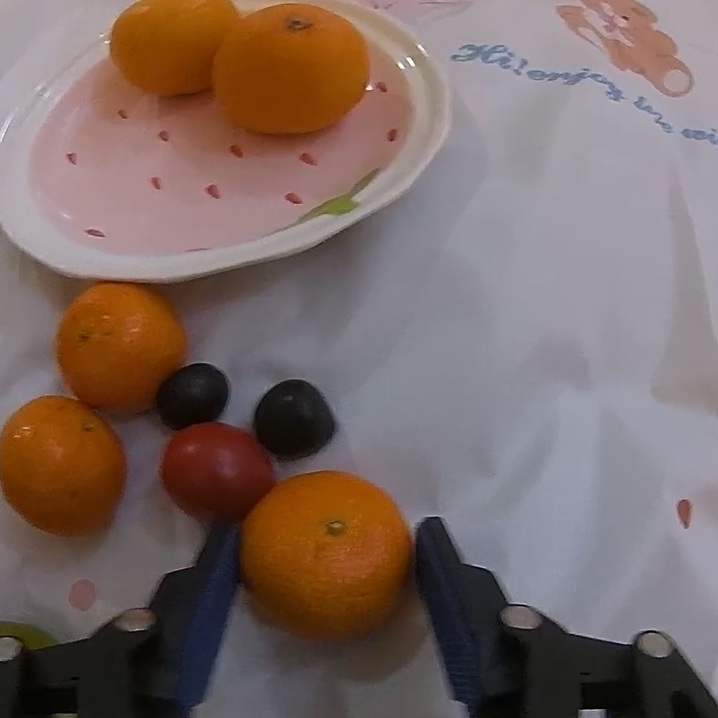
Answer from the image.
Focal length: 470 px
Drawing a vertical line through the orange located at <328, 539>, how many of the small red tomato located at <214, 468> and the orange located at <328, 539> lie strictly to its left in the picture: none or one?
one
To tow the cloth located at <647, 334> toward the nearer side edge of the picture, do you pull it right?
yes
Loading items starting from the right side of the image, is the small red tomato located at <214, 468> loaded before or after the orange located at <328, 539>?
after
